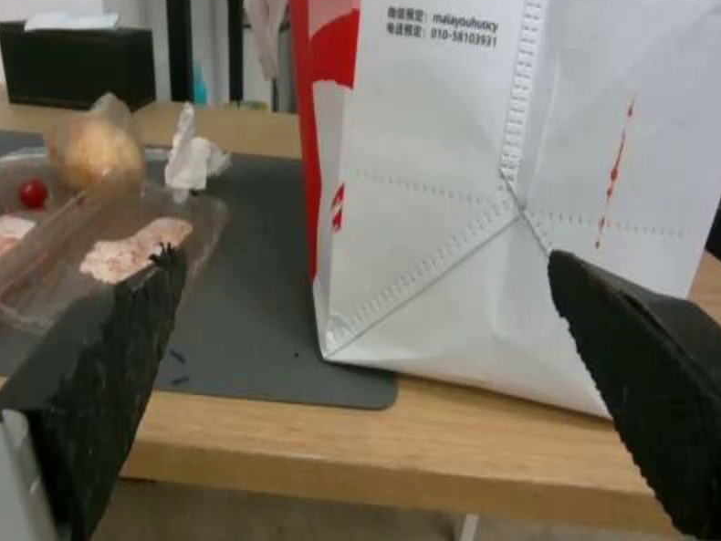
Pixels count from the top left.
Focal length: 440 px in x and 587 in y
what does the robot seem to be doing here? it looks like the gripper is open and lined up to grab the big white and red bag, maybe while clearing the table.
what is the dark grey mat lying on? the wooden table
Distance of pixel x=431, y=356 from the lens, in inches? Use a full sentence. Relative to the camera, pixel x=431, y=356 sits at a depth of 10.6 inches.
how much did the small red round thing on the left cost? i can't tell its price from a photo.
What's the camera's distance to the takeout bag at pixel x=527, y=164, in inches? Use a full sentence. The distance from the camera to the takeout bag at pixel x=527, y=164 is 9.3 inches.
